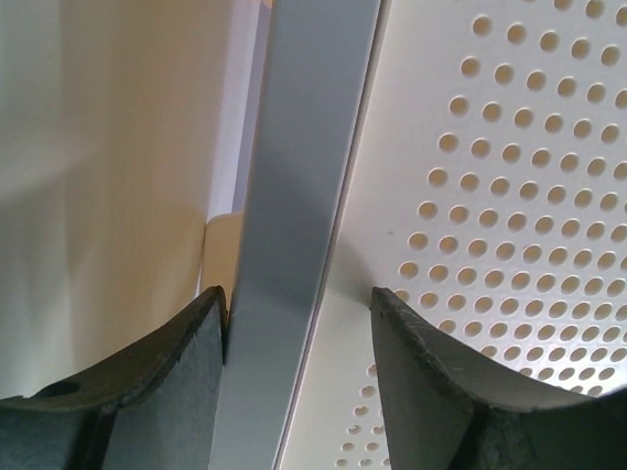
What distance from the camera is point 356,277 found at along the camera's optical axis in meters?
0.14

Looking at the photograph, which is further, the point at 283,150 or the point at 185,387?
the point at 283,150

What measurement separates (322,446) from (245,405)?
4.1 centimetres

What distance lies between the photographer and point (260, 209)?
0.385ft

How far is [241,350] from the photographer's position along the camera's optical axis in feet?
0.44

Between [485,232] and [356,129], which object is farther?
[485,232]

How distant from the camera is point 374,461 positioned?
0.18 meters

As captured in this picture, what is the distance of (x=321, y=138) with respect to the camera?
0.373 feet

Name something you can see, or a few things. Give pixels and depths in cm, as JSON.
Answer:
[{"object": "perforated wall", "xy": [552, 173], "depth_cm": 14.0}]

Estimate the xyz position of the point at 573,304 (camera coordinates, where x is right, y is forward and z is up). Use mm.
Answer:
(90, 165, -24)

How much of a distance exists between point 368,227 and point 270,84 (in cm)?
4.9

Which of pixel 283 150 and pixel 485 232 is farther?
pixel 485 232

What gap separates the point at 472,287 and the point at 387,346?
0.05 m

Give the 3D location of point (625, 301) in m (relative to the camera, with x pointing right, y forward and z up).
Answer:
(0.113, 0.172, -0.024)

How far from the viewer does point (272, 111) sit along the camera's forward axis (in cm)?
10.9

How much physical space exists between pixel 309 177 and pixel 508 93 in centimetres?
5.9

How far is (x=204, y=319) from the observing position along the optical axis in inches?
4.39

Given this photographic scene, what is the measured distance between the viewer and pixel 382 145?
12.5cm
